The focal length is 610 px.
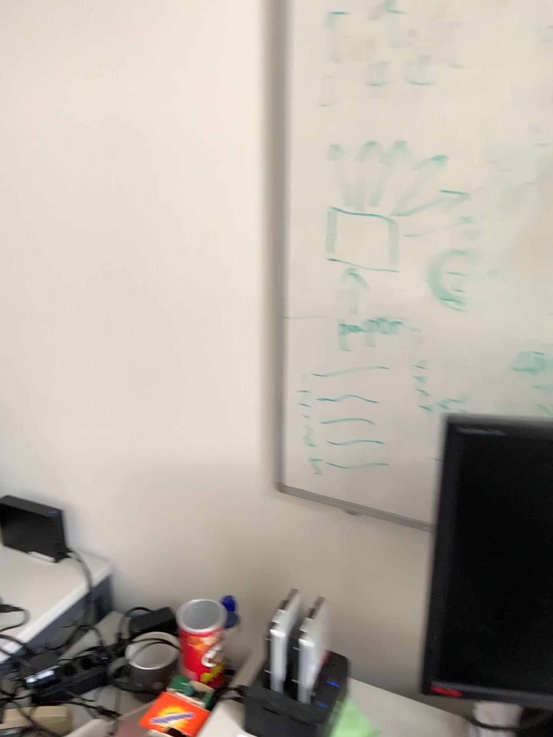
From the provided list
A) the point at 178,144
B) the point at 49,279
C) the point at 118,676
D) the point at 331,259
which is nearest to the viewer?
the point at 331,259

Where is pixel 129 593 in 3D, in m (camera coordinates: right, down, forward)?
(-0.34, 0.54, 1.42)

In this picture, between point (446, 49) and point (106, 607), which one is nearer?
point (446, 49)

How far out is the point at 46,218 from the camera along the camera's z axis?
48.3 inches

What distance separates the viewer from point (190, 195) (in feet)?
3.46

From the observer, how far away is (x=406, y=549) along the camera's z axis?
104cm

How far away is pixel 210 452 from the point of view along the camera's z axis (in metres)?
1.19

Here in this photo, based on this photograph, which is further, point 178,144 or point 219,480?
point 219,480

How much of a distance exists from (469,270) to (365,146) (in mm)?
231

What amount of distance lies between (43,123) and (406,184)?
2.37 ft

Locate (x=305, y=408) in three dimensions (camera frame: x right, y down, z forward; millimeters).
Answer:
(51, 83, 1042)

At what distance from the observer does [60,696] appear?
1.14 metres

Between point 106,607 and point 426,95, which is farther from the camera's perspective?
point 106,607

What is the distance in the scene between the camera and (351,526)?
3.57 feet

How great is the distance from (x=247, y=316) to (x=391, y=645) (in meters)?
0.65

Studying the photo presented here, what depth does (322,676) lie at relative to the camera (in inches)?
37.8

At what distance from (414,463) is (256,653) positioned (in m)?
0.49

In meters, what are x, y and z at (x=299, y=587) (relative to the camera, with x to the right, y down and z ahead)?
(0.05, 0.44, 1.18)

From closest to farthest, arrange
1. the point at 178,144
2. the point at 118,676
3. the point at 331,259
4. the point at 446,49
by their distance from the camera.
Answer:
the point at 446,49, the point at 331,259, the point at 178,144, the point at 118,676

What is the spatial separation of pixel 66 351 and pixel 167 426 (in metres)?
0.29

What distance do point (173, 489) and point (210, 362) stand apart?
309mm

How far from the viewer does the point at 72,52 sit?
1090 millimetres

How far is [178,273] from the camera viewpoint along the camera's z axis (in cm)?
111
